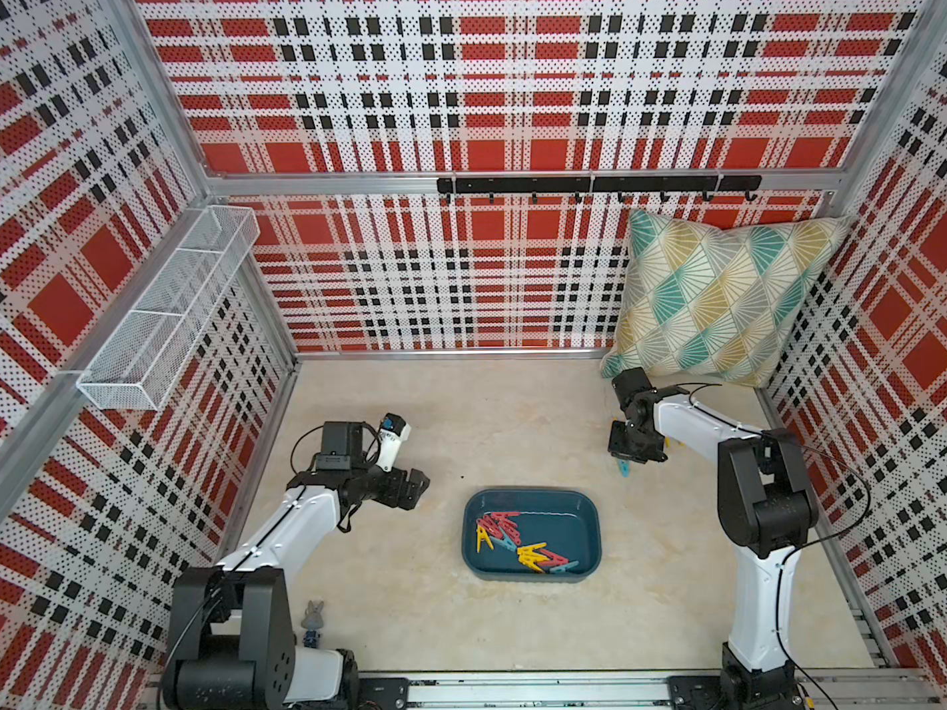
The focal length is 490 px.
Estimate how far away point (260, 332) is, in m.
1.16
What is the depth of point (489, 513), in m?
0.95
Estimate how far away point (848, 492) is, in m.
0.95
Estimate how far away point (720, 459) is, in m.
0.59
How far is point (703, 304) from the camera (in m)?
0.97
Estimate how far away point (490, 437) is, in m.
1.09
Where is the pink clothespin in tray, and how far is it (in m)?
(498, 523), 0.934 m
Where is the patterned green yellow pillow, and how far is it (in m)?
(705, 303), 0.964 m
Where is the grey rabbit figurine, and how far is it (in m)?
(312, 620), 0.814 m
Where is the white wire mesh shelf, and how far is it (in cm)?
(141, 361), 70.5 cm
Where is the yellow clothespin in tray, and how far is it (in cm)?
(529, 555), 89.7 cm
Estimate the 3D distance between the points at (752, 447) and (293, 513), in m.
0.55
